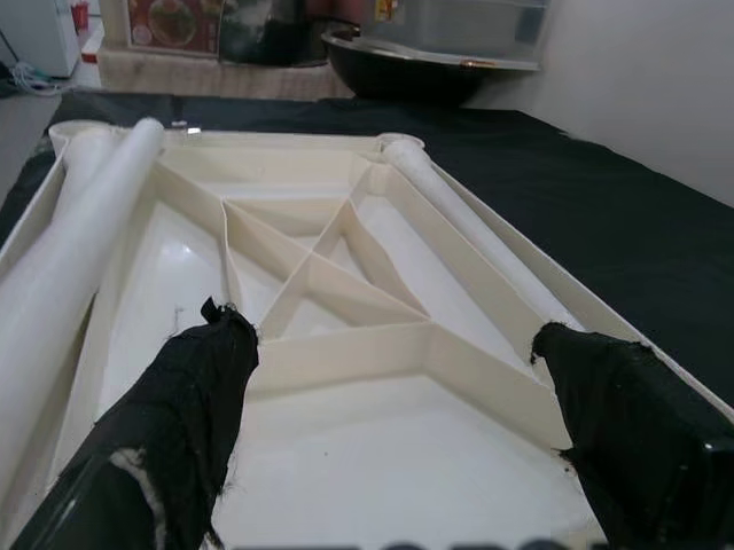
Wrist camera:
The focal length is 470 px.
Prompt: Where in the image can you see any tabletop?
Response: (x=344, y=457)

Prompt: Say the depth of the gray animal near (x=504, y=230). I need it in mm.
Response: No gray animal in this image

